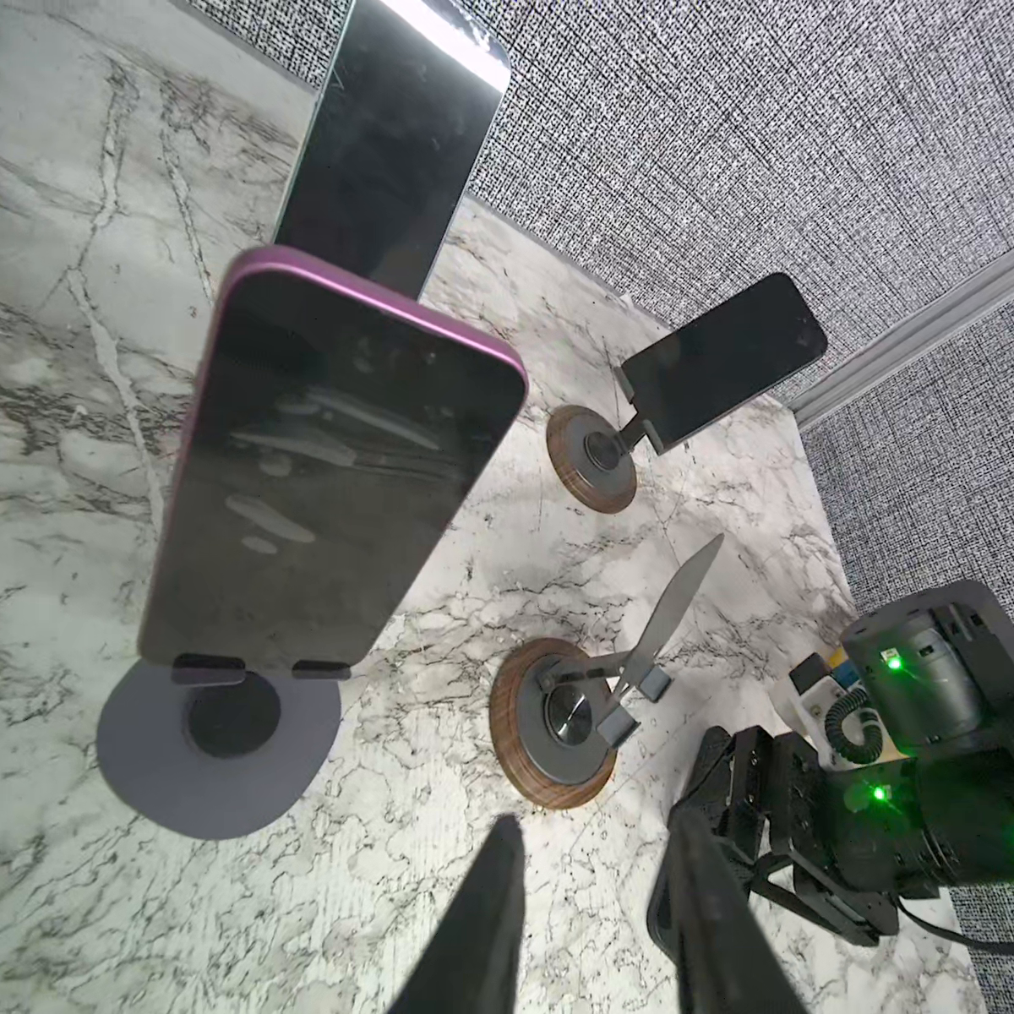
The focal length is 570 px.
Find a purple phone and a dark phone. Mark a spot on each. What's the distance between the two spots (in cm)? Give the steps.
Purple phone: pixel (360, 399), depth ≈ 13.5 cm
Dark phone: pixel (754, 340), depth ≈ 41.2 cm
Offset across the image ≈ 19.8 cm
Depth offset = 41.2 − 13.5 = 27.7 cm
Total distance = √(offset across the image² + depth offset²) = √(19.8² + 27.7²) = 34.0 cm
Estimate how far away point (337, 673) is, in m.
0.219
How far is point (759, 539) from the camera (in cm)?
60.0
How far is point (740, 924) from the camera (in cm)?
6.5
